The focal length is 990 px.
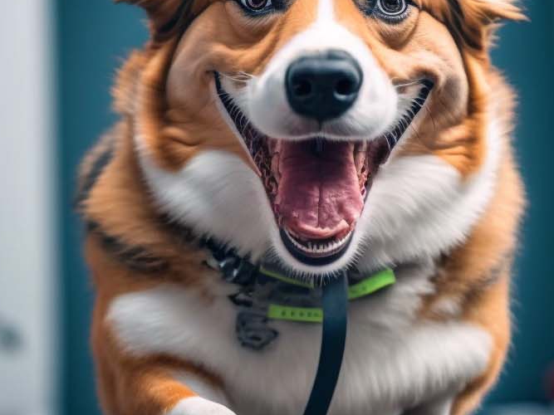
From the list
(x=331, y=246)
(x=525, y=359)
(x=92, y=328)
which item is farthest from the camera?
(x=525, y=359)

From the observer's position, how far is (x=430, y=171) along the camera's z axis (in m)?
0.66

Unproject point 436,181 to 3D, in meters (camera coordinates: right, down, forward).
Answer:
(0.11, -0.02, 0.66)

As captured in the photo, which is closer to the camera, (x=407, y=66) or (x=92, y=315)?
(x=407, y=66)

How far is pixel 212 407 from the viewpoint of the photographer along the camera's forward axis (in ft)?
2.22

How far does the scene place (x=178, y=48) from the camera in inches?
26.0

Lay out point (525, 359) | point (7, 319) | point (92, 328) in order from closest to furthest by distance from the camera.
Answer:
point (92, 328) → point (525, 359) → point (7, 319)

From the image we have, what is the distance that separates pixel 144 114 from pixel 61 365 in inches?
44.1

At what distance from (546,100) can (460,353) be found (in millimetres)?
768

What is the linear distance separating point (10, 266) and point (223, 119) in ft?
4.17

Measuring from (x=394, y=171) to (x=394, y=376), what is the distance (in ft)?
0.50

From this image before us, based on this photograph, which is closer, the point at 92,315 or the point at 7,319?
the point at 92,315

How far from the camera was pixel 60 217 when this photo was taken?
69.2 inches

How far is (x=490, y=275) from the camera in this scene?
0.73 meters

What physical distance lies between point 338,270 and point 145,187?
0.53 ft

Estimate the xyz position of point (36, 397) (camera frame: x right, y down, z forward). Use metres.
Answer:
(-0.43, 0.34, 1.83)

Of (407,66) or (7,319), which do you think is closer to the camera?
(407,66)

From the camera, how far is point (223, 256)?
683 mm

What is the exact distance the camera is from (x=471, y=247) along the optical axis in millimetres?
714

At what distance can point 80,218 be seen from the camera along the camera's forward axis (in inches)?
31.2

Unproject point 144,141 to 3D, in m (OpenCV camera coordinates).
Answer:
(-0.09, -0.05, 0.69)

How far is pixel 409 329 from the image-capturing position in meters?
0.70

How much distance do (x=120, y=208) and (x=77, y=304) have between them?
391 mm
